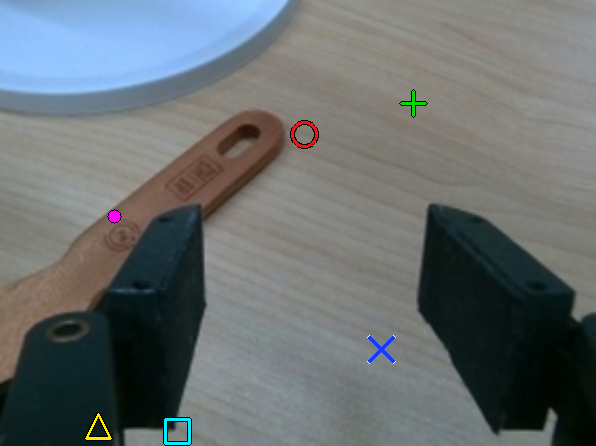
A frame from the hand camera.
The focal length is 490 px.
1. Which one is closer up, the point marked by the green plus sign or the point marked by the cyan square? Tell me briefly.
Pretty sure it's the point marked by the cyan square.
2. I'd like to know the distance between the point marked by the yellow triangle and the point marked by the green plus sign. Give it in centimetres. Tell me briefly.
Close to 19.4 centimetres.
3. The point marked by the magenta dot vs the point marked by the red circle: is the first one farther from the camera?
No.
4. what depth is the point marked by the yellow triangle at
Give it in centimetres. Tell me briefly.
Estimated at 5.0 centimetres.
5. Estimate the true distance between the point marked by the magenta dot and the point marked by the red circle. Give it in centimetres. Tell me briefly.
8.2 centimetres
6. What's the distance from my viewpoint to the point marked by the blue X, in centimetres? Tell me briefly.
Its depth is about 15.7 centimetres.
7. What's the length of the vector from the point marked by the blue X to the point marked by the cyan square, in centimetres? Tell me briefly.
Looks like 6.6 centimetres.
